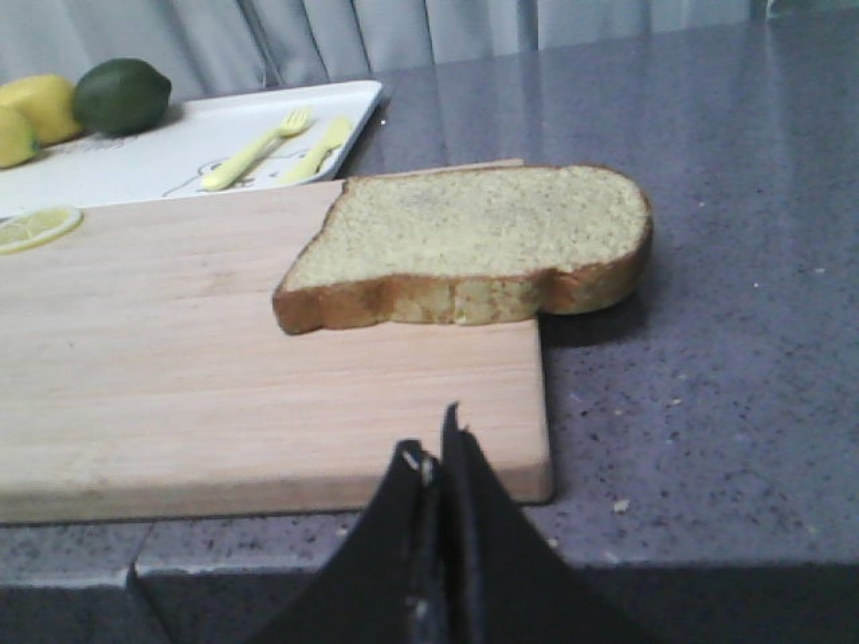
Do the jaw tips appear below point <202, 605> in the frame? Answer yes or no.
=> No.
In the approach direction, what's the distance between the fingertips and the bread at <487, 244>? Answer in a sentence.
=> The fingertips would draw even with the bread at <487, 244> after a forward move of 15.3 cm.
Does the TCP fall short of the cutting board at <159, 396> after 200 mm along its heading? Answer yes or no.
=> No.
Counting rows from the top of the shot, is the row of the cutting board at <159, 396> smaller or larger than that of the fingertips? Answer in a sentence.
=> The row number is smaller for the cutting board at <159, 396>.
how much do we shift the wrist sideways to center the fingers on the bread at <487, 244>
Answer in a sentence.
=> The horizontal offset in the image from the tool tip to the bread at <487, 244> is 2.0 cm right.
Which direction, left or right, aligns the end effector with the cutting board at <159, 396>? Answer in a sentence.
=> The lateral correction needed for the cutting board at <159, 396> is to the left.
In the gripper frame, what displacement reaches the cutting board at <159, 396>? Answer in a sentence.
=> The fingertips will meet the cutting board at <159, 396> after a gripper-frame move of 9.8 cm left, 4.1 cm down and 11.0 cm forward.
